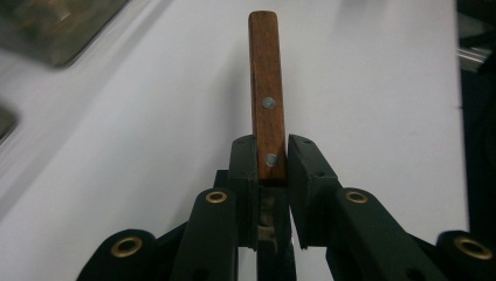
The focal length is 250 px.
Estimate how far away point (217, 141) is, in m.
0.154
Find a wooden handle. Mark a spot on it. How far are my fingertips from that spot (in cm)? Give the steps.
Where the fingertips would meet: pixel (269, 157), depth: about 11.4 cm
Wooden handle: pixel (267, 110), depth: about 10.0 cm
Forward = object depth - fingertip depth = 10.0 - 11.4 = -1.4 cm
Right of the fingertips: about -0.2 cm
Down from the fingertips: about -1.9 cm
Distance = sqrt(forward^2 + right^2 + down^2) = sqrt((-1.4)^2 + (-0.2)^2 + (-1.9)^2) = 2.4 cm
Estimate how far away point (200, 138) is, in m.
0.154
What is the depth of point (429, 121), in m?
0.170
